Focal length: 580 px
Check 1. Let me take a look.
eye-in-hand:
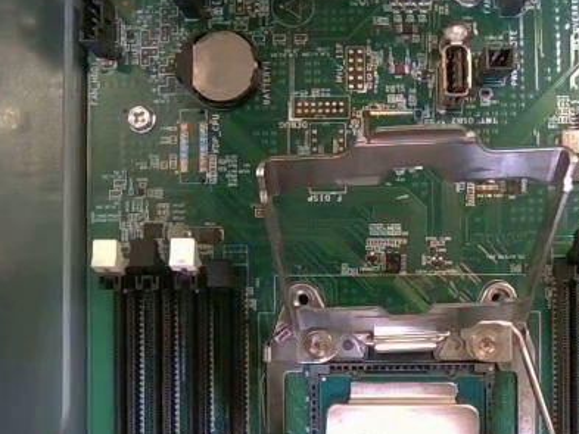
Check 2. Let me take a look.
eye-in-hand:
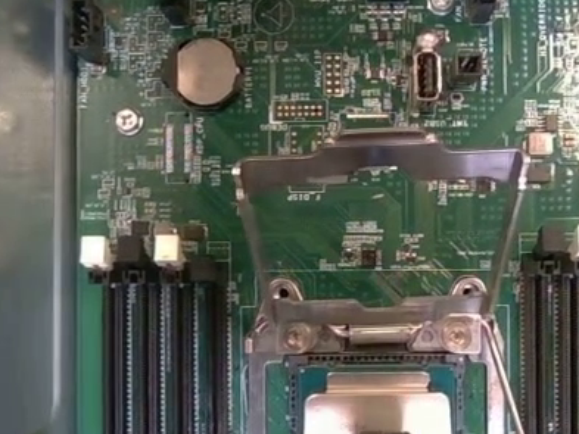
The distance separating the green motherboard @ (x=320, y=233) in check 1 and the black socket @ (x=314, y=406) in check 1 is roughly 1.9 inches.
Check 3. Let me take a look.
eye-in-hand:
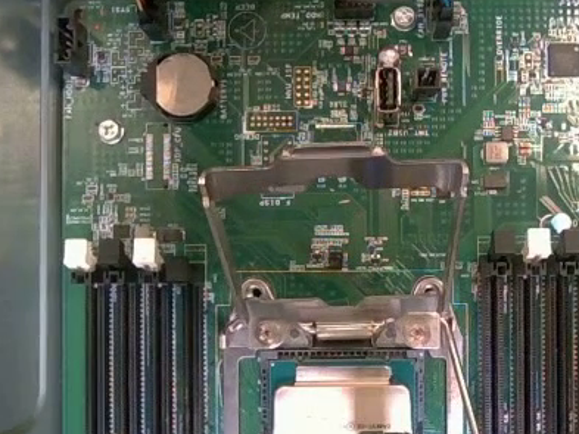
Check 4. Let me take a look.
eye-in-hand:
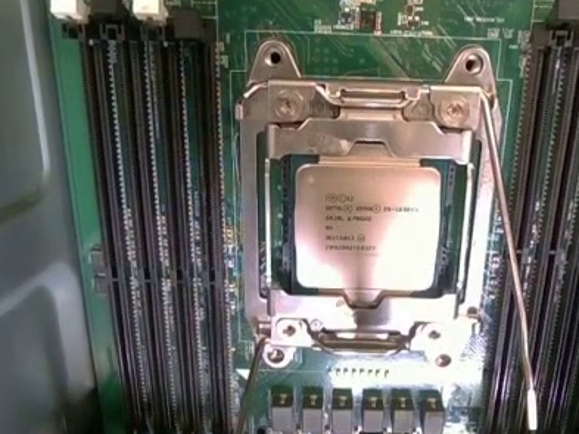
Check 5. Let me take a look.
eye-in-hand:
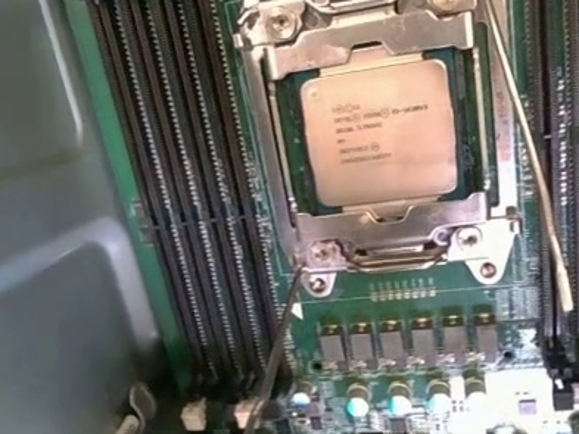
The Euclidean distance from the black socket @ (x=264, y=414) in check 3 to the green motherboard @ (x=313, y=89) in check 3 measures 4.2 inches.
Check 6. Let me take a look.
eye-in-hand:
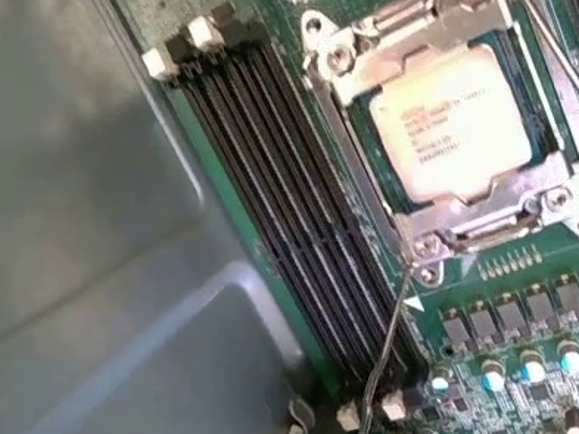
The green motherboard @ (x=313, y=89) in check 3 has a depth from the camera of 7.6 inches.
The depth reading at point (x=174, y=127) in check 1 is 6.9 inches.
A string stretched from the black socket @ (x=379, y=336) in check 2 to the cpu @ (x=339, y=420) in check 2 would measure 1.1 inches.
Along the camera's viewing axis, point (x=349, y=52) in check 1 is 6.8 inches out.
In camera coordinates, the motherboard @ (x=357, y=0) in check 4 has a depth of 6.5 inches.
